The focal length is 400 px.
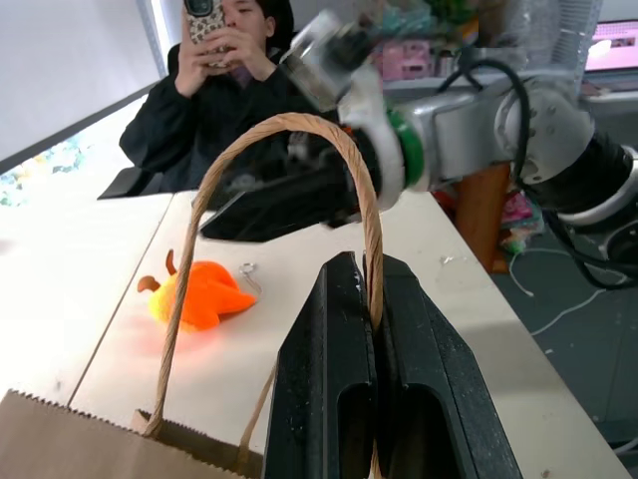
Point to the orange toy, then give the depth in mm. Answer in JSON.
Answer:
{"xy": [198, 295], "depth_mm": 363}

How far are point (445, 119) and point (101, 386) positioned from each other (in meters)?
0.347

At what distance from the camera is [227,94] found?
0.990 meters

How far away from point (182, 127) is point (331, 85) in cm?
76.9

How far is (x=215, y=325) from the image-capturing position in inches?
14.35

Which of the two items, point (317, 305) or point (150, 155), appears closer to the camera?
point (317, 305)

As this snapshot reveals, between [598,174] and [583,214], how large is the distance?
3.2 cm

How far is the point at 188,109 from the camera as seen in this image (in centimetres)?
90.3

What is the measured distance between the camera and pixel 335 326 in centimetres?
6.6

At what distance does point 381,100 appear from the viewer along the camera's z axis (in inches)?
9.72

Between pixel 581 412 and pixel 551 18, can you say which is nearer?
pixel 581 412

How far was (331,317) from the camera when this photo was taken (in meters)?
0.067

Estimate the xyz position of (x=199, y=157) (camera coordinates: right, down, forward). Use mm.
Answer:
(-271, -191, 895)

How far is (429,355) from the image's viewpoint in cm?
6.2

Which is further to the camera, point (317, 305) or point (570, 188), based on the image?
point (570, 188)

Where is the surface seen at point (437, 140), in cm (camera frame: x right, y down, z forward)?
(7.6, -6.5, 25.2)

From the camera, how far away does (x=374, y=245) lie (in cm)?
7.6

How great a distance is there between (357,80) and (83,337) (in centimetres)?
35.5
